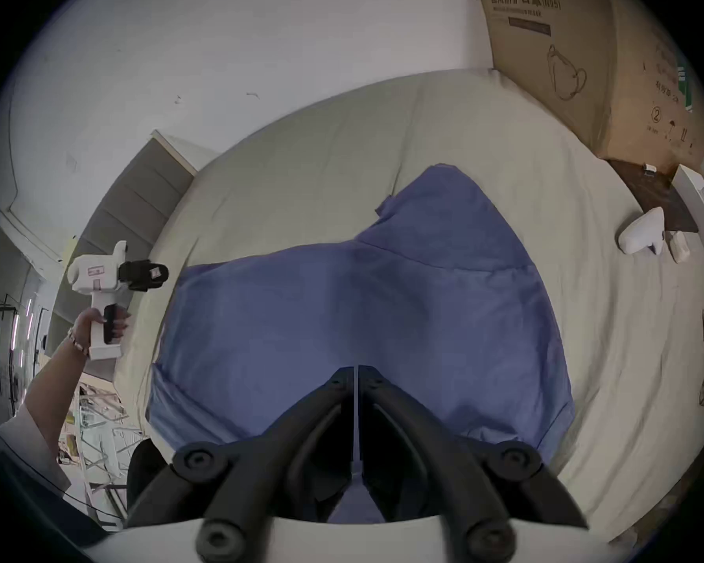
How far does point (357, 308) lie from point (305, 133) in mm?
555

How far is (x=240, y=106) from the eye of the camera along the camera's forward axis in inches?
27.29

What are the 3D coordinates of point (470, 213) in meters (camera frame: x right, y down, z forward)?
(0.145, -0.082, 0.240)

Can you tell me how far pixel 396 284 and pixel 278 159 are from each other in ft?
1.61

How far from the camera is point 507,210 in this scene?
22.2 centimetres

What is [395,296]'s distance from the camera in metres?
0.23

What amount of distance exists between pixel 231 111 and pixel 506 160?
3.495 feet

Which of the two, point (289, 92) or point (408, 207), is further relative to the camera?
point (289, 92)

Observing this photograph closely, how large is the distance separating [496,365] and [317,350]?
18.1 cm

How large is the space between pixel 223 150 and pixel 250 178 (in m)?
0.67

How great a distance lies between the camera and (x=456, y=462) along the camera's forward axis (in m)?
0.04

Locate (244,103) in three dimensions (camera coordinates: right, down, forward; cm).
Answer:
(-46.4, -75.9, 68.2)

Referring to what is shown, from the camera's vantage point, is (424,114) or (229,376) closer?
(229,376)

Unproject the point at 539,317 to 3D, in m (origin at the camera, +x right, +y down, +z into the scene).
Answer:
(0.180, 0.035, 0.164)

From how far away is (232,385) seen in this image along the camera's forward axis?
0.26 m

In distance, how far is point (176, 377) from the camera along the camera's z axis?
0.31 meters

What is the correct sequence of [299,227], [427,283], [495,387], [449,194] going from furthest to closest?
[299,227] → [449,194] → [427,283] → [495,387]

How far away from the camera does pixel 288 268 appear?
0.30m

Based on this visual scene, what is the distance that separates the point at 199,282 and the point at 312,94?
80.3 cm

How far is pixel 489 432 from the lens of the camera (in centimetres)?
14.1

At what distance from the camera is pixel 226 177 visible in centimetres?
63.6

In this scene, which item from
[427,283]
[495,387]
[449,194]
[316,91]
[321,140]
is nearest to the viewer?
[495,387]

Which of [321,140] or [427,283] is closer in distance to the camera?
[427,283]
